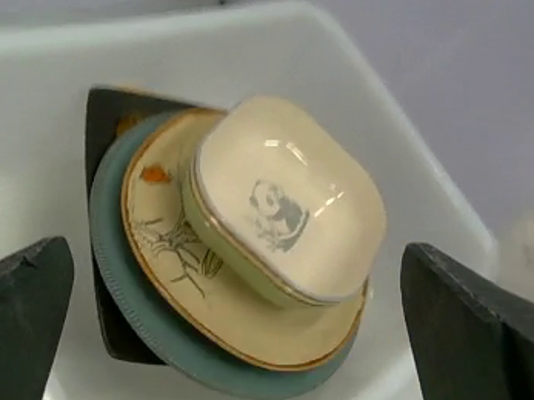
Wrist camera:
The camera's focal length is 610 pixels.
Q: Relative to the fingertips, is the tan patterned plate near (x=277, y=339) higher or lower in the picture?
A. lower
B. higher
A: A
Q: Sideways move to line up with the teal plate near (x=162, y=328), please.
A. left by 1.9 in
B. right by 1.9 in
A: A
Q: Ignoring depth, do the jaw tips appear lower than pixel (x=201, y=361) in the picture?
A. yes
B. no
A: B
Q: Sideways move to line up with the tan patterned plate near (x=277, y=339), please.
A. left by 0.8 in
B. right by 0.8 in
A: B
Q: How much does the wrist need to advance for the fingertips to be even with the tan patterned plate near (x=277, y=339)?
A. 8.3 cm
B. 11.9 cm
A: A
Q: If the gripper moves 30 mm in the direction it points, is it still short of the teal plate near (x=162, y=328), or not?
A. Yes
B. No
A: A
